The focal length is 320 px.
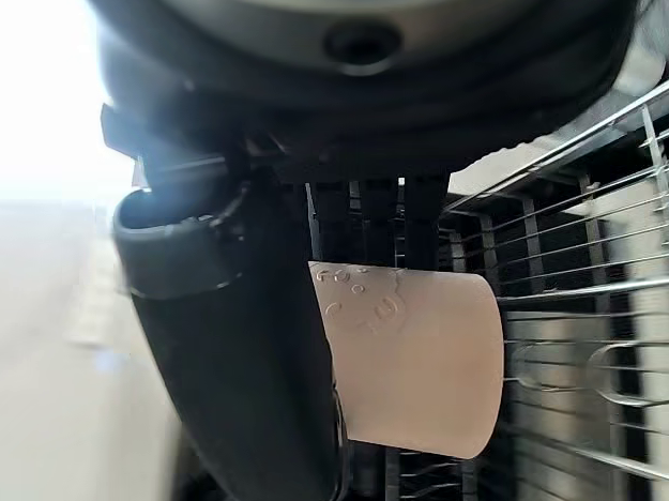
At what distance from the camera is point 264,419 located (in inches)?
2.45

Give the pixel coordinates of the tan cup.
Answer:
[416, 353]

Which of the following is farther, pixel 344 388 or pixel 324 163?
pixel 344 388

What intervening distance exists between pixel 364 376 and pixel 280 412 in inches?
1.74

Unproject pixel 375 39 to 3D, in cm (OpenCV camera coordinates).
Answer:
(0.6, -2.9, 4.5)

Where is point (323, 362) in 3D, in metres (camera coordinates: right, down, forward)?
(-0.003, 0.026, 0.073)

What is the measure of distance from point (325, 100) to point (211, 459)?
0.072m

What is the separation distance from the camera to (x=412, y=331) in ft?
0.338

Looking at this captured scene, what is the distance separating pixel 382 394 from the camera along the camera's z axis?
0.331 ft

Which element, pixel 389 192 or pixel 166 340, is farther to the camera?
pixel 389 192

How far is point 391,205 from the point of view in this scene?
0.129 metres

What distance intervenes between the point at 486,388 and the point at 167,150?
112 mm

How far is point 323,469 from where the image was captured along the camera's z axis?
7.5 centimetres

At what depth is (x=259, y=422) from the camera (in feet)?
0.204

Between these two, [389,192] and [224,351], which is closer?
[224,351]

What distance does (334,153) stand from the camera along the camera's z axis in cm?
6.1

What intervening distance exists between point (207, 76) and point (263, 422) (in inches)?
2.39

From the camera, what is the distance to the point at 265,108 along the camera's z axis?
5.1cm
